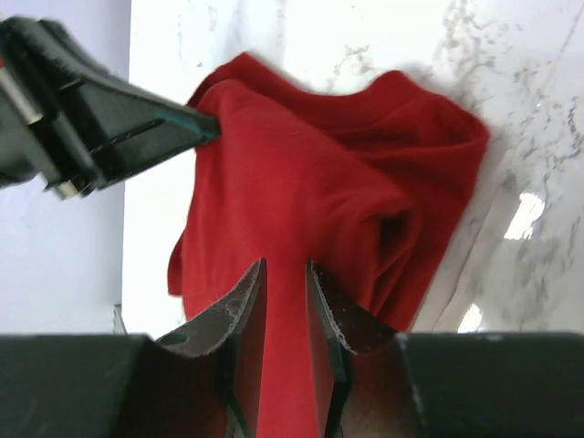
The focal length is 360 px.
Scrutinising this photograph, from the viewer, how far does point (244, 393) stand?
81mm

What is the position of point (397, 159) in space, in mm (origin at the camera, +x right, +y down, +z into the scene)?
(46, -26, 152)

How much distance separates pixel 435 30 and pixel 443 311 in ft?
0.379

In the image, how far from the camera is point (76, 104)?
0.691 ft

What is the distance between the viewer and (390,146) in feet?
0.526

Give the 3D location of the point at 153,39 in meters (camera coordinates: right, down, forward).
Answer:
(-0.171, -0.226, 0.444)

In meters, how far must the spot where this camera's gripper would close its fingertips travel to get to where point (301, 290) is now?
0.022

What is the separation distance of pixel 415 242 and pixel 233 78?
17.3 centimetres

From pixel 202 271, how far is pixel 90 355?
224mm

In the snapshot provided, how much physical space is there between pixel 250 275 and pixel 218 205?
0.408 feet

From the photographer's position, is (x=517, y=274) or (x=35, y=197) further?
(x=35, y=197)

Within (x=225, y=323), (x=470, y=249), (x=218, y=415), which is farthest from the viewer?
(x=470, y=249)

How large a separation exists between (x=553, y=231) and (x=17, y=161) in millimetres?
272

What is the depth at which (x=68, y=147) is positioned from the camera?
8.29 inches

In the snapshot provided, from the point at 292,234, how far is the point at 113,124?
0.454 ft

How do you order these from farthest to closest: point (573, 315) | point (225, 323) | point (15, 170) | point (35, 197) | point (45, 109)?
point (35, 197)
point (15, 170)
point (45, 109)
point (573, 315)
point (225, 323)

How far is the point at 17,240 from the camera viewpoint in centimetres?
63.3

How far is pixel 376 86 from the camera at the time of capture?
0.163 m

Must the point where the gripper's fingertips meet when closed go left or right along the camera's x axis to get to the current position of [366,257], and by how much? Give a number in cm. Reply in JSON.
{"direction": "right", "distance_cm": 3.3}

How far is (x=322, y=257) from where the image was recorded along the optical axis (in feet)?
0.513

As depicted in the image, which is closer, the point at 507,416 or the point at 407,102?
the point at 507,416

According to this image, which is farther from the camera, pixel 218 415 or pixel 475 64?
pixel 475 64

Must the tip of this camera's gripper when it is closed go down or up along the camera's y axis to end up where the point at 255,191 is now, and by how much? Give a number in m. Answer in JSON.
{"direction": "up", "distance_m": 0.036}

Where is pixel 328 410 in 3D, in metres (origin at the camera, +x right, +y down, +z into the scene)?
(0.008, 0.039, 0.072)

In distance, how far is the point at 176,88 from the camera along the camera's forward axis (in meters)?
0.386

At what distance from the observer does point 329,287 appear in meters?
0.110

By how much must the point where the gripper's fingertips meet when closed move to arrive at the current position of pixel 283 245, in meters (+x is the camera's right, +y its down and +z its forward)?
(-0.001, -0.008, 0.026)
